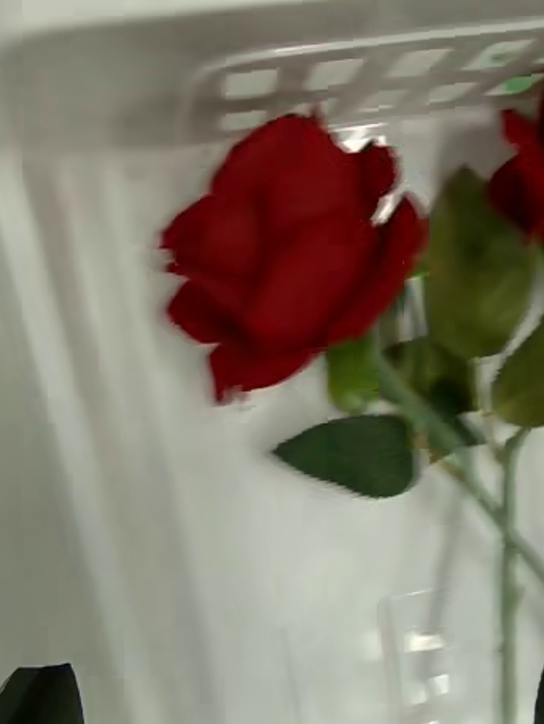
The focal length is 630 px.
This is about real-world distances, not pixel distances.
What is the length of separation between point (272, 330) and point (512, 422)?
0.357 ft

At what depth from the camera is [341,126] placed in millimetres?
240

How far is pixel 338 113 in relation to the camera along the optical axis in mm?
225

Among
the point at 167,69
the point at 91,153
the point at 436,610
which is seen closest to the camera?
the point at 167,69

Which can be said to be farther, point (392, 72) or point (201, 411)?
point (201, 411)

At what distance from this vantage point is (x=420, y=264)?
0.824 ft

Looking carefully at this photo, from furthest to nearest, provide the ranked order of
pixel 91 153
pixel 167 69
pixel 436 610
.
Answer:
pixel 436 610 > pixel 91 153 > pixel 167 69

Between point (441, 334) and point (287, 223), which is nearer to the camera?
point (287, 223)

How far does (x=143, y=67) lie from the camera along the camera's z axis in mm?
158

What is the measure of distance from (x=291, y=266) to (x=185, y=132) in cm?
7.5

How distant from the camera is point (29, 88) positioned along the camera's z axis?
0.529ft

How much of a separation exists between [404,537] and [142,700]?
13.1 cm

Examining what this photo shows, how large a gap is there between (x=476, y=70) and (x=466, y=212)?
57 mm

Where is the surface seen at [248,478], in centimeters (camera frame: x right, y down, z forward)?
(-1.0, 5.0, 26.8)

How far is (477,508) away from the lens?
0.285 metres

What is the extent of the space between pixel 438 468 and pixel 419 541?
0.120 feet

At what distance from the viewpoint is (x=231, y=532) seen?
0.895 feet

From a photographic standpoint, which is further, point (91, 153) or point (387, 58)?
point (91, 153)

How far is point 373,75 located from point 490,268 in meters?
0.085

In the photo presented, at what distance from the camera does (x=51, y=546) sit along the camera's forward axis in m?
0.274

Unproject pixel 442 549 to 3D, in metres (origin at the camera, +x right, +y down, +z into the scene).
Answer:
(0.080, 0.088, 0.287)

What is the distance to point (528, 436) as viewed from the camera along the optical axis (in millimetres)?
280

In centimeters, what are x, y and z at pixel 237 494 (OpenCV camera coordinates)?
(-1.5, 5.7, 26.9)
